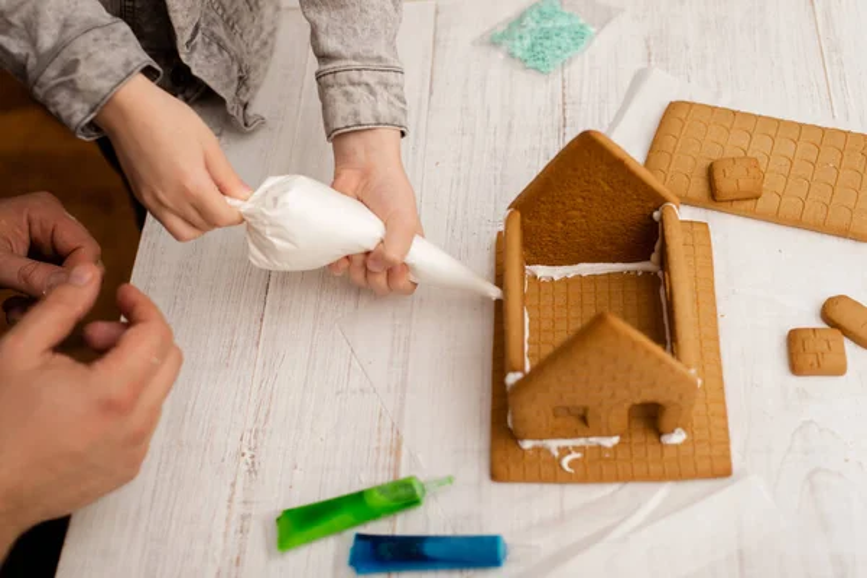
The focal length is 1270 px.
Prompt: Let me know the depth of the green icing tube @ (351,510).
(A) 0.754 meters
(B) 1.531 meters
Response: A

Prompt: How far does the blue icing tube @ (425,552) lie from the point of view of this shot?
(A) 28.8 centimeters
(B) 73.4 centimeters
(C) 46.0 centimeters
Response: B

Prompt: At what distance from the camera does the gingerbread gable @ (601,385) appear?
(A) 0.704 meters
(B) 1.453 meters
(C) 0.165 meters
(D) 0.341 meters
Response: A

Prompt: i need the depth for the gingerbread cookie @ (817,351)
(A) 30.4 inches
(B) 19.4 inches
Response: A

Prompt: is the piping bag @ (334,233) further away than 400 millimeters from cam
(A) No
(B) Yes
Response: B

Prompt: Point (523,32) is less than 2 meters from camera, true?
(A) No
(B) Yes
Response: B

